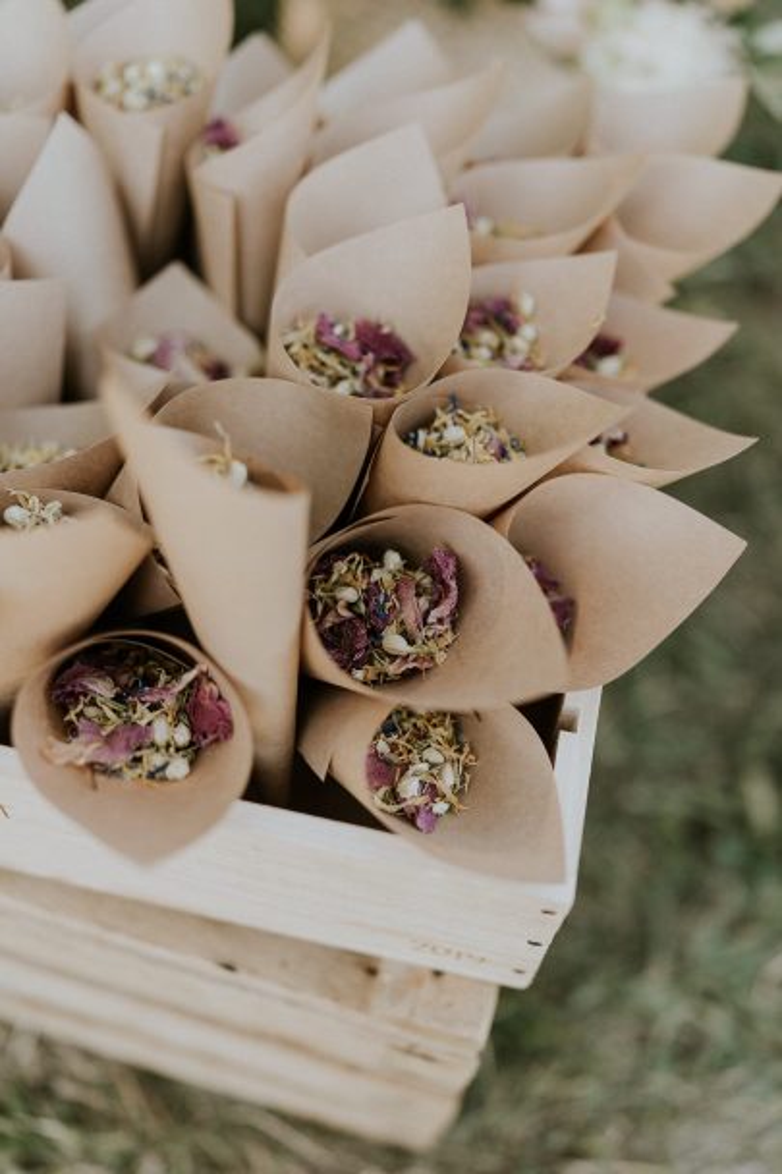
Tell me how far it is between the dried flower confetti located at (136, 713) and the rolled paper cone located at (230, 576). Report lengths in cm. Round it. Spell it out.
nine centimetres
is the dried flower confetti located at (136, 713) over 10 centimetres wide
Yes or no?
no
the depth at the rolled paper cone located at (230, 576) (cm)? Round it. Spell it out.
fifty-two centimetres
